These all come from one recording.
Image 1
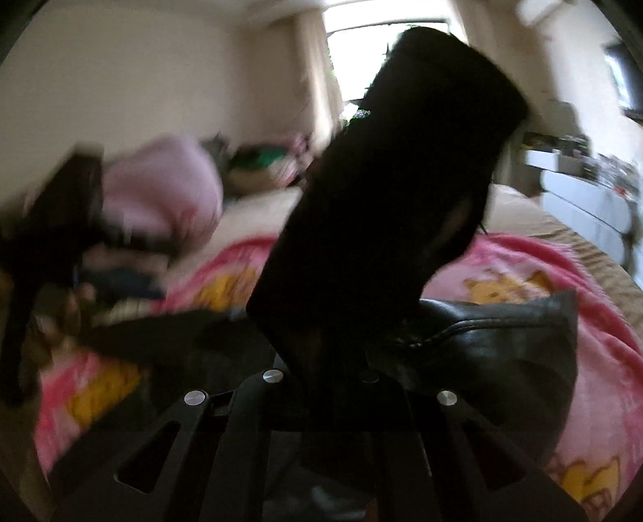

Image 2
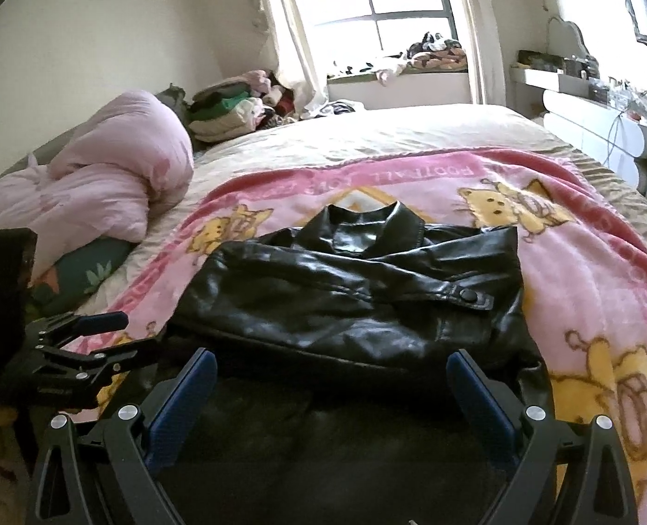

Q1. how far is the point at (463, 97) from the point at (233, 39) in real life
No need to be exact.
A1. The distance is about 2.3 m.

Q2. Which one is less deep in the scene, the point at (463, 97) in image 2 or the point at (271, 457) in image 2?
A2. The point at (271, 457) in image 2 is closer.

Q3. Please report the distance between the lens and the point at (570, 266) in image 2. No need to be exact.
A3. It's 0.3 m away.

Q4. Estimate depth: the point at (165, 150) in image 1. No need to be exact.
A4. The point at (165, 150) in image 1 sits about 0.8 m away.

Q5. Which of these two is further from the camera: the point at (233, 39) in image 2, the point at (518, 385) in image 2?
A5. That's the point at (233, 39) in image 2.

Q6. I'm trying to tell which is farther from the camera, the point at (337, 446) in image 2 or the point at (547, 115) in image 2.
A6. The point at (547, 115) in image 2, by depth.

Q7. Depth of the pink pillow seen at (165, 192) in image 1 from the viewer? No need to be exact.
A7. About 0.7 m.

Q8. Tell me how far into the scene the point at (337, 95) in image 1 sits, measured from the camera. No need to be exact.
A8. Depth: 2.2 m.

